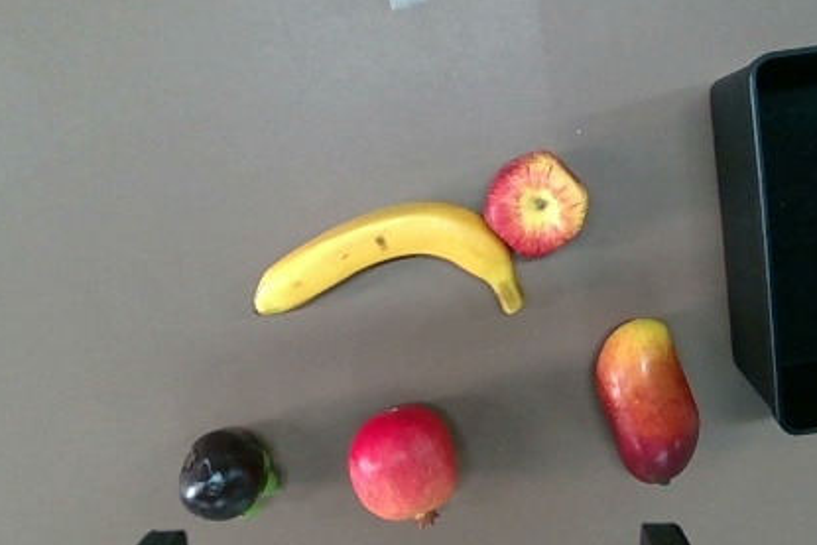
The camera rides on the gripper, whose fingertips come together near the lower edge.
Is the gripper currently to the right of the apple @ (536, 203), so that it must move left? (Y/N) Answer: N
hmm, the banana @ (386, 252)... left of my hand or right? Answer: left
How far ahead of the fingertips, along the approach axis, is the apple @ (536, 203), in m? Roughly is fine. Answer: 0.34 m
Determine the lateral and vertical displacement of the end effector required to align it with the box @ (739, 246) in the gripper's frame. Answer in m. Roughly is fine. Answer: right 0.20 m; up 0.04 m
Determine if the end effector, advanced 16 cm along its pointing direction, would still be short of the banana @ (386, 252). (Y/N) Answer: Y
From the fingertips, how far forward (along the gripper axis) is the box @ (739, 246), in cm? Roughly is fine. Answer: 36 cm
